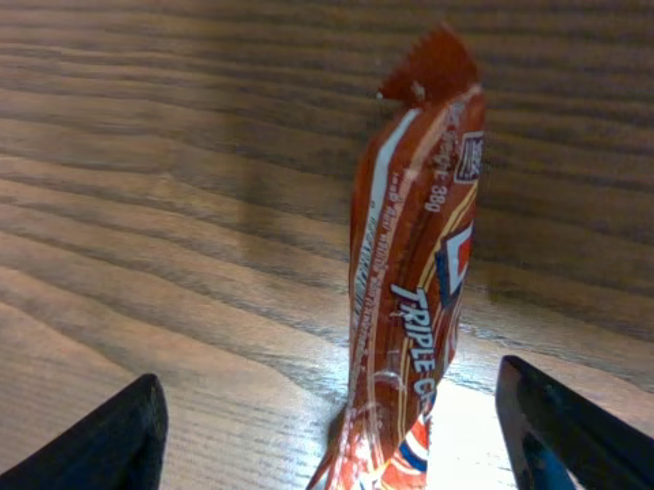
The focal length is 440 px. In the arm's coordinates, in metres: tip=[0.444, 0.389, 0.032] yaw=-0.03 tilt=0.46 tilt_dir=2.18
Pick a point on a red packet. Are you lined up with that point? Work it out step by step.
Red packet: at (414, 191)
Spot straight below the gripper: (353, 354)
Gap right in the image ≈ 0.021 m
Gap up in the image ≈ 0.045 m
Image right, in the arm's axes = (cos(yaw), sin(yaw)) = (cos(-0.03), sin(-0.03)) = (1.000, -0.030)
Image up, in the arm's axes = (-sin(yaw), cos(yaw)) = (0.030, 1.000)
Move = gap right · image right + gap up · image up = 0.021 · (1.000, -0.030) + 0.045 · (0.030, 1.000) = (0.022, 0.044) m
Target = tip + move = (0.444, 0.389) + (0.022, 0.044) = (0.466, 0.433) m
Length of the move = √(0.022² + 0.044²) = 0.049 m
Lined up (within 0.02 m)? 0.049 ≥ 0.02, so no
